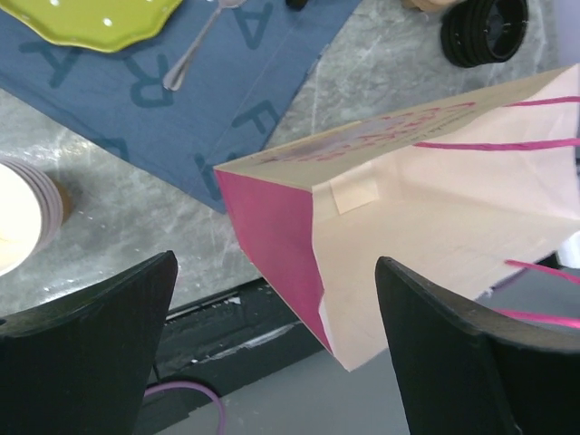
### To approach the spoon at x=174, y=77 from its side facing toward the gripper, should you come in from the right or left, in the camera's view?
Right

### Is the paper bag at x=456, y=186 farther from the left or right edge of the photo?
Left

